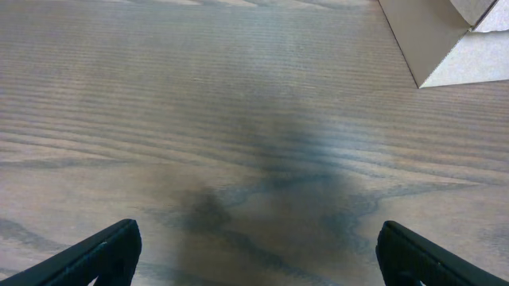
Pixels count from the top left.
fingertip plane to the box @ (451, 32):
0.122 m.
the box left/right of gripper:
Right.
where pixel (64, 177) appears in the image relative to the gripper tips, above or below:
Above.
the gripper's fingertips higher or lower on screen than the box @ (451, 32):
Lower.
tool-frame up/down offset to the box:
0.063 m up.
